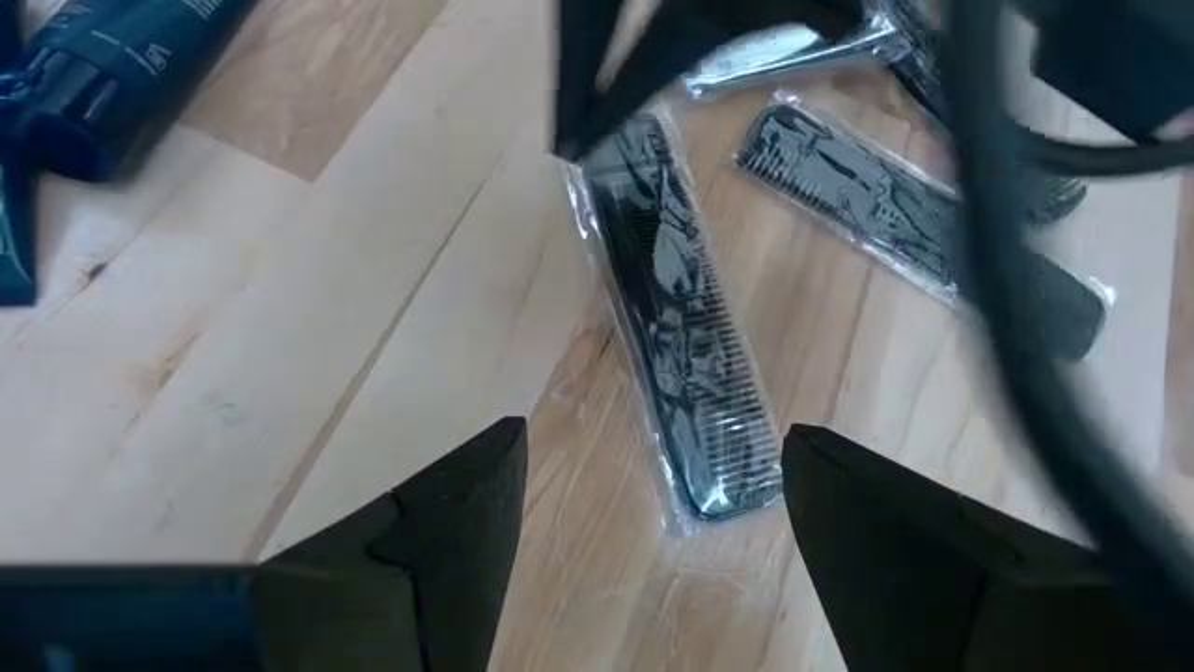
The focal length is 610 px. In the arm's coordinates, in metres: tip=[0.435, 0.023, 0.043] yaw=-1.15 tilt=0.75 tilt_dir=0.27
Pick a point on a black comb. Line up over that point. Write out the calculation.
Black comb: at (711, 417)
Where the gripper would land: (610, 483)
Gap right in the image: about 0.028 m
Gap up in the image: about 0.018 m
Image right, in the arm's axes = (cos(yaw), sin(yaw)) = (cos(-1.15), sin(-1.15)) = (0.408, -0.913)
Image up, in the arm's axes = (-sin(yaw), cos(yaw)) = (0.913, 0.408)
Move = gap right * image right + gap up * image up = 0.028 * (0.408, -0.913) + 0.018 * (0.913, 0.408) = (0.028, -0.018) m
Target = tip + move = (0.435, 0.023) + (0.028, -0.018) = (0.463, 0.005) m
Length of the move = sqrt(0.028^2 + (-0.018)^2) = 0.033 m
Lined up before the move (within 0.02 m)? 0.033 >= 0.02, so no
